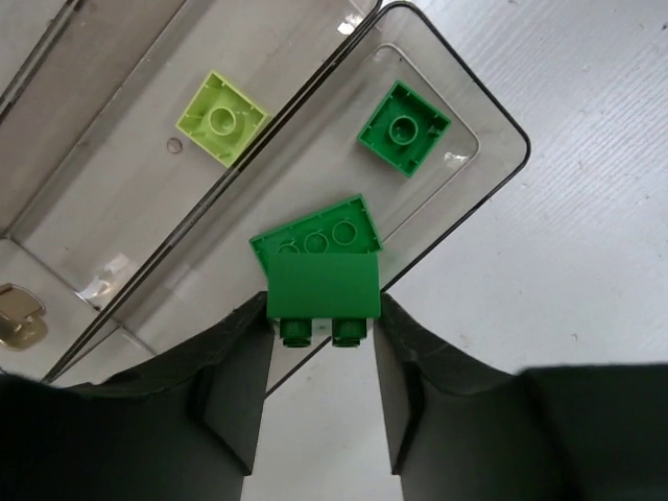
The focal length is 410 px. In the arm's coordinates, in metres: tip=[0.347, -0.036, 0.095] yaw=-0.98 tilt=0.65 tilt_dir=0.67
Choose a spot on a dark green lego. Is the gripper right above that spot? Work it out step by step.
Dark green lego: at (321, 287)
Going straight down, the gripper lands at: (320, 300)
Gap right in the picture ≈ 0.004 m
Gap up in the picture ≈ 0.015 m
Picture right, in the arm's axes = (cos(yaw), sin(yaw)) = (cos(-0.98), sin(-0.98)) = (0.557, -0.830)
Picture up, in the arm's axes = (-sin(yaw), cos(yaw)) = (0.830, 0.557)
Move = gap right * picture right + gap up * picture up = 0.004 * (0.557, -0.830) + 0.015 * (0.830, 0.557) = (0.015, 0.005) m
Target = tip + move = (0.347, -0.036) + (0.015, 0.005) = (0.362, -0.031) m
Distance to move = sqrt(0.015^2 + 0.005^2) = 0.016 m
Lined up (within 0.02 m)? 0.016 < 0.02, so yes
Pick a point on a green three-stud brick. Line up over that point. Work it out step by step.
Green three-stud brick: at (317, 233)
Going straight down, the gripper lands at: (320, 300)
Gap right in the picture ≈ -0.007 m
Gap up in the picture ≈ 0.013 m
Picture right, in the arm's axes = (cos(yaw), sin(yaw)) = (cos(-0.98), sin(-0.98)) = (0.557, -0.830)
Picture up, in the arm's axes = (-sin(yaw), cos(yaw)) = (0.830, 0.557)
Move = gap right * picture right + gap up * picture up = -0.007 * (0.557, -0.830) + 0.013 * (0.830, 0.557) = (0.007, 0.013) m
Target = tip + move = (0.347, -0.036) + (0.007, 0.013) = (0.354, -0.023) m
Distance to move = sqrt(0.007^2 + 0.013^2) = 0.015 m
Already lined up (within 0.02 m)? 0.015 < 0.02, so yes
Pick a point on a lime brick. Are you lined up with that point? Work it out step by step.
Lime brick: at (222, 117)
Going straight down, the gripper lands at: (320, 300)
Gap right in the picture ≈ -0.050 m
Gap up in the picture ≈ 0.069 m
Picture right, in the arm's axes = (cos(yaw), sin(yaw)) = (cos(-0.98), sin(-0.98)) = (0.557, -0.830)
Picture up, in the arm's axes = (-sin(yaw), cos(yaw)) = (0.830, 0.557)
Move = gap right * picture right + gap up * picture up = -0.050 * (0.557, -0.830) + 0.069 * (0.830, 0.557) = (0.029, 0.080) m
Target = tip + move = (0.347, -0.036) + (0.029, 0.080) = (0.376, 0.044) m
Distance to move = sqrt(0.029^2 + 0.080^2) = 0.085 m
Lined up (within 0.02 m)? 0.085 >= 0.02, so no
